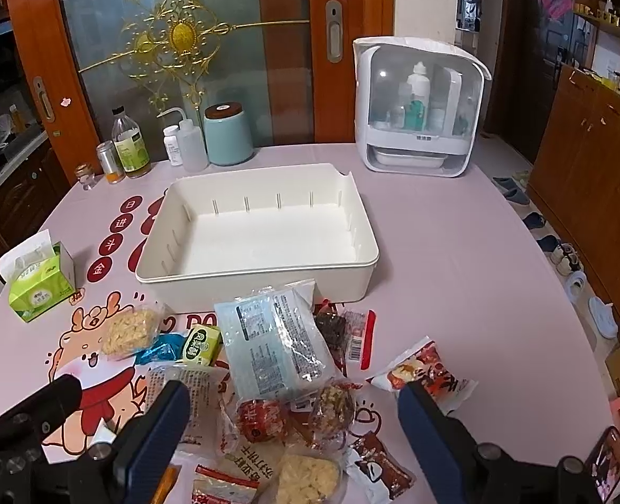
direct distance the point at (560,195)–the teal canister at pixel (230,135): 204 centimetres.
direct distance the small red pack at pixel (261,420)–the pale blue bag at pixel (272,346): 9 centimetres.
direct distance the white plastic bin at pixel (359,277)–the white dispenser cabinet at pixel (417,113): 42 centimetres.
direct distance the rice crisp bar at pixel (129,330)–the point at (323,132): 67 centimetres.
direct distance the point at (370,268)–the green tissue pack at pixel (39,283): 53 centimetres.
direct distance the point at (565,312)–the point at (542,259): 12 centimetres.
